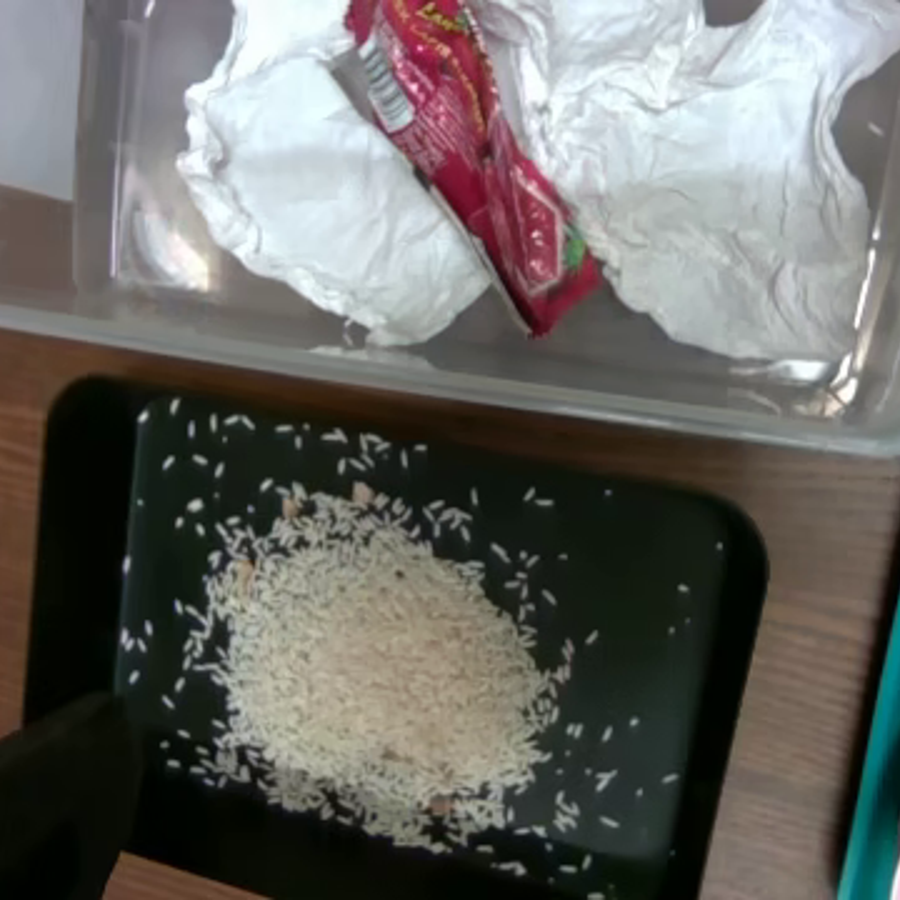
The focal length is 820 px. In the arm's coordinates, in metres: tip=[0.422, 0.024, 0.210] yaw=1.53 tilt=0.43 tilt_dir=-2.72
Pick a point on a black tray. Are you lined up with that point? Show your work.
Black tray: pixel (646, 538)
Where the gripper would land: (640, 500)
Error right in the image ≈ 0.003 m
Error up in the image ≈ -0.014 m
Image right, in the arm's axes = (cos(yaw), sin(yaw)) = (cos(1.53), sin(1.53)) = (0.041, 0.999)
Image up, in the arm's axes = (-sin(yaw), cos(yaw)) = (-0.999, 0.041)
Move = error right · image right + error up · image up = 0.003 · (0.041, 0.999) + (-0.014) · (-0.999, 0.041) = (0.014, 0.002) m
Goal = tip + move = (0.422, 0.024) + (0.014, 0.002) = (0.436, 0.026) m
Distance to move = √(0.014² + 0.002²) = 0.014 m
Lined up (within 0.02 m)? 0.014 < 0.02, so yes
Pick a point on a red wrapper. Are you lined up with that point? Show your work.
Red wrapper: pixel (431, 76)
Where the gripper would land: (640, 500)
Error right in the image ≈ -0.070 m
Error up in the image ≈ 0.144 m
Image right, in the arm's axes = (cos(yaw), sin(yaw)) = (cos(1.53), sin(1.53)) = (0.041, 0.999)
Image up, in the arm's axes = (-sin(yaw), cos(yaw)) = (-0.999, 0.041)
Move = error right · image right + error up · image up = -0.070 · (0.041, 0.999) + 0.144 · (-0.999, 0.041) = (-0.147, -0.064) m
Goal = tip + move = (0.422, 0.024) + (-0.147, -0.064) = (0.275, -0.040) m
Distance to move = √((-0.147)² + (-0.064)²) = 0.160 m
Lined up (within 0.02 m)? 0.160 ≥ 0.02, so no
